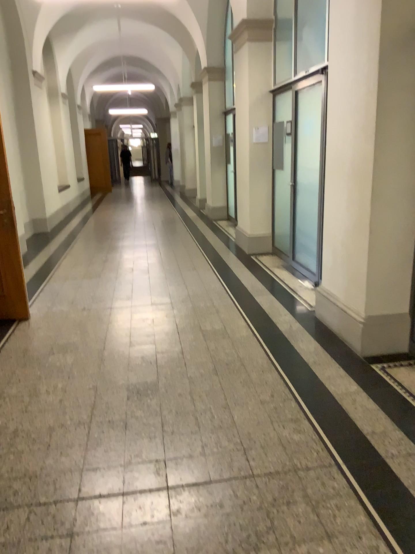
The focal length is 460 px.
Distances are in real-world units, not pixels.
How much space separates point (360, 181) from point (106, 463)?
7.89 ft

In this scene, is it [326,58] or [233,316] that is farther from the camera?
[233,316]

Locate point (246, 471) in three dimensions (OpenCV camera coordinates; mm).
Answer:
(180, 926, 2189)

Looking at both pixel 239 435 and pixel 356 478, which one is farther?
pixel 239 435

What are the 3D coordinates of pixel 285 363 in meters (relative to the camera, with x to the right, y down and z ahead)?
(0.54, 0.62, 3.28)

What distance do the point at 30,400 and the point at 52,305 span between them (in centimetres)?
185

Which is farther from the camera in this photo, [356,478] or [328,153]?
[328,153]

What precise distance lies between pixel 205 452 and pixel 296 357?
49.7 inches

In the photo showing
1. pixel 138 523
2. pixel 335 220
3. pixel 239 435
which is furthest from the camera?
pixel 335 220

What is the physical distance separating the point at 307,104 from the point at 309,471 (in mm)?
3802

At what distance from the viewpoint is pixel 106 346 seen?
12.0 feet

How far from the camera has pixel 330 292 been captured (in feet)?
12.6

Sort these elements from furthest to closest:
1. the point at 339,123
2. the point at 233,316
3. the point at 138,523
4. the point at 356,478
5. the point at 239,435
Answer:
the point at 233,316
the point at 339,123
the point at 239,435
the point at 356,478
the point at 138,523

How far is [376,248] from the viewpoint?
3.17m

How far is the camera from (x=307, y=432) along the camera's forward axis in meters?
2.47

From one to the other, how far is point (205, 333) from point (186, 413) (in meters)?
1.21

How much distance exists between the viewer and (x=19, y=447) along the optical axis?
2449 millimetres

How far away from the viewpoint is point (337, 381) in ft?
9.87

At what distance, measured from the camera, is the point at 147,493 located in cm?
208

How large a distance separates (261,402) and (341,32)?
98.0 inches

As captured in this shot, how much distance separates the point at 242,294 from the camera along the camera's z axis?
4.81 metres

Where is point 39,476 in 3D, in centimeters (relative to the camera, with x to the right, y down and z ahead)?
(-81, 96, 223)

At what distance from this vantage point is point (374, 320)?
328 cm
